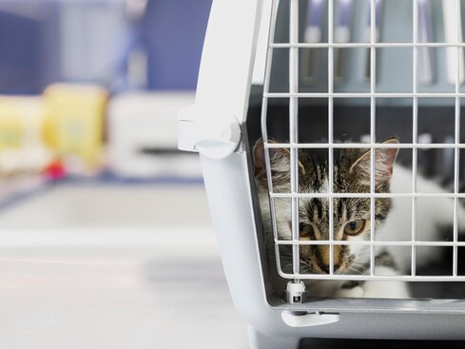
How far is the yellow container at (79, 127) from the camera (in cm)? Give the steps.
Edge pixels: (84, 84), (85, 171)
True size ≈ 36.4 cm
Size in pixels = √((85 − 84)² + (171 − 84)²) = 87 px
Focal length ≈ 660 px
Distance = focal length × true size / size in pixels = 660 × 36.4 / 87 = 276.1 cm
